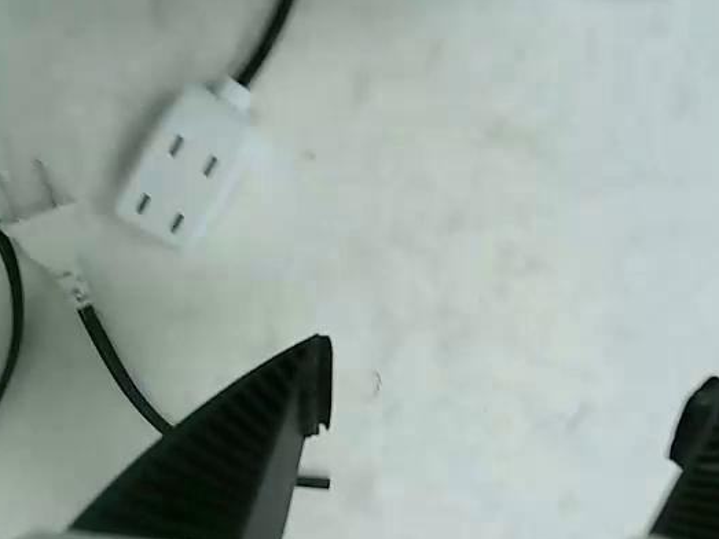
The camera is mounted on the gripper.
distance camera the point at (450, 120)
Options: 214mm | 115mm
214mm
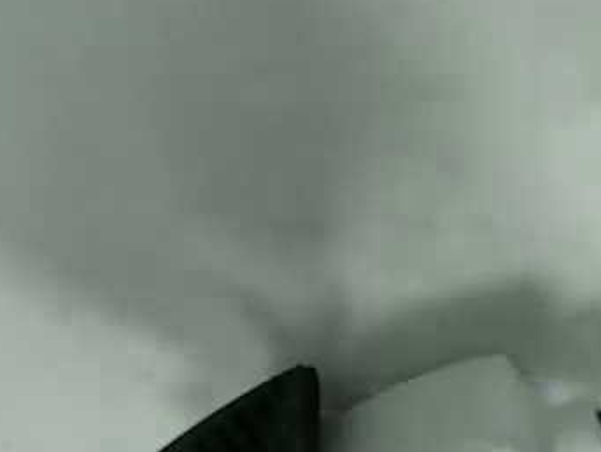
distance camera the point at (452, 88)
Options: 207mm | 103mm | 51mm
103mm
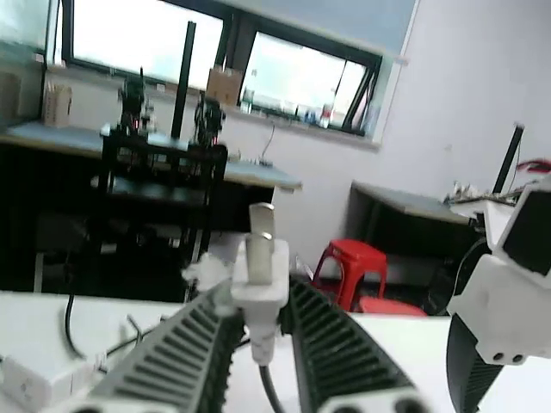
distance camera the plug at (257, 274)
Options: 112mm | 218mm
112mm
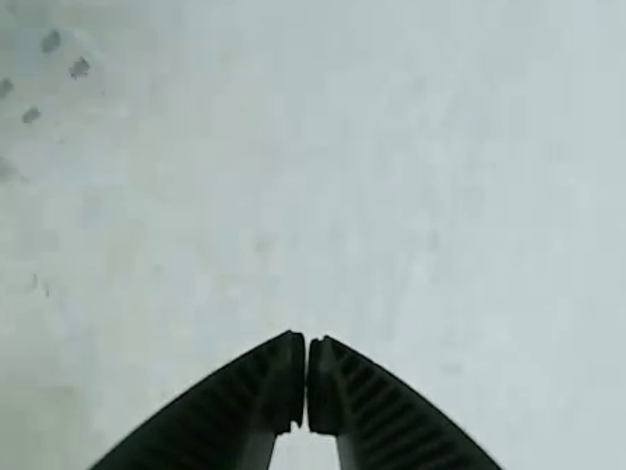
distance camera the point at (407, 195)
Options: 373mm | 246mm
246mm
